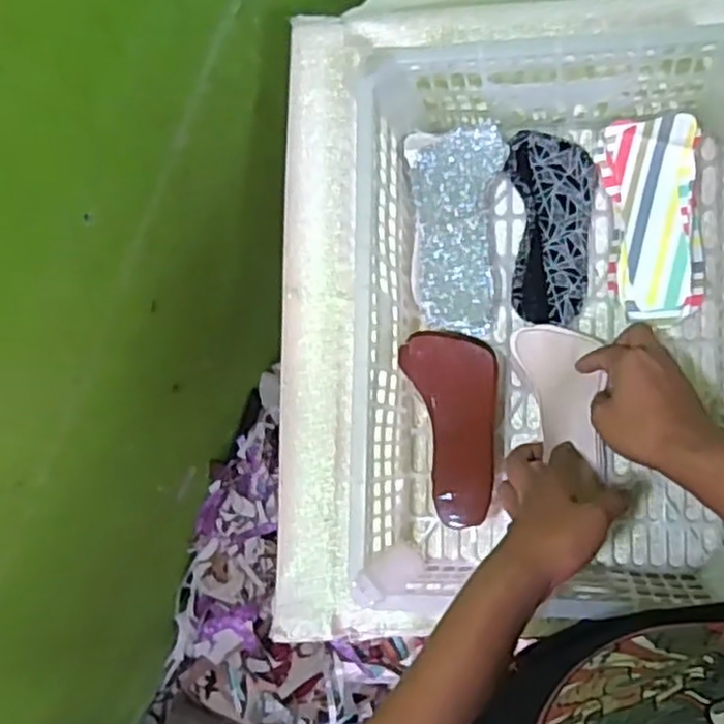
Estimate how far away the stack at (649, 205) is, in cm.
66.4
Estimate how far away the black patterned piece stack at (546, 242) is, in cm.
69.0
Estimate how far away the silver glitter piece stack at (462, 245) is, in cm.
67.3
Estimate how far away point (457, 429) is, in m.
0.66
